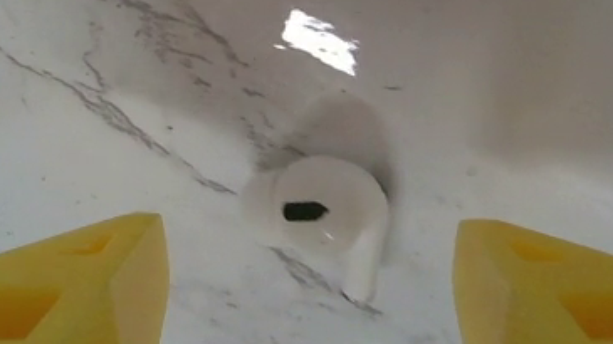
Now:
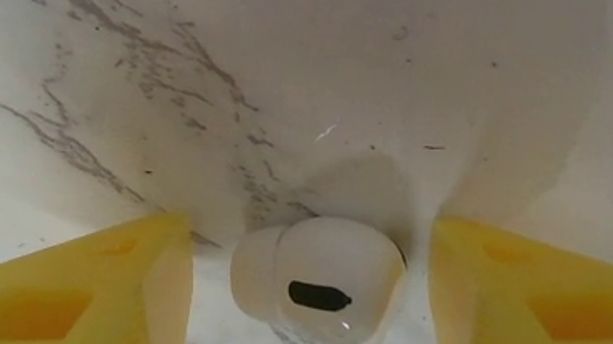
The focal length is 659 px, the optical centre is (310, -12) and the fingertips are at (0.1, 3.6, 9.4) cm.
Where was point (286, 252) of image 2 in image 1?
[281, 191]
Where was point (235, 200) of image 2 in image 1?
[240, 148]
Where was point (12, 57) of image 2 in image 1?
[59, 36]
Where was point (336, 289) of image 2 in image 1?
[326, 220]
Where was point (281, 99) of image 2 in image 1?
[267, 56]
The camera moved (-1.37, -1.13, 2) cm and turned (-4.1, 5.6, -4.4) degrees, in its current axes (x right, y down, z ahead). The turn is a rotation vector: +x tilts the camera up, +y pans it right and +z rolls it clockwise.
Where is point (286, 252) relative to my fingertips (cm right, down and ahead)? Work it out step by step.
In image 1: (281, 191)
Lens distortion: small
Without the rotation = (281, 191) rotated by (4.1, -5.6, 4.4) degrees = (204, 137)
Parallax in y = 137 - 252 = -115 px
Pixels from centre = 137 - (-12) = 149 px
Depth = (focal length * move down - pixels from centre * move ahead) / parallax = (659 * (-1.13) - 149 * 2) / (-115) = (-744.67 - 298) / (-115) = -1042.67 / (-115) = 9.1 cm
Right of the camera = (x - centre x) * depth / focal length = (286 - 310) * 9.1 / 659 = -0.3 cm
Down from the camera = (y - centre y) * depth / focal length = (252 - (-12)) * 9.1 / 659 = 3.6 cm
From the fingertips = (right, down, depth) - fingertips = (-0.3, 3.6, 9.1) - (0.1, 3.6, 9.4) = (-0.4, 0.0, -0.3) cm
Between the fingers? yes
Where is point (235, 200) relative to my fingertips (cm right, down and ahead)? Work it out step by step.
In image 1: (240, 148)
Lens distortion: small
Without the rotation = (240, 148) rotated by (4.1, -5.6, 4.4) degrees = (165, 93)
Parallax in y = 93 - 200 = -107 px
Pixels from centre = 93 - (-12) = 105 px
Depth = (focal length * move down - pixels from centre * move ahead) / parallax = (659 * (-1.13) - 105 * 2) / (-107) = (-744.67 - 210) / (-107) = -954.67 / (-107) = 8.9 cm
Right of the camera = (x - centre x) * depth / focal length = (235 - 310) * 8.9 / 659 = -1.0 cm
Down from the camera = (y - centre y) * depth / focal length = (200 - (-12)) * 8.9 / 659 = 2.9 cm
From the fingertips = (right, down, depth) - fingertips = (-1.0, 2.9, 8.9) - (0.1, 3.6, 9.4) = (-1.1, -0.7, -0.5) cm
Between the fingers? yes
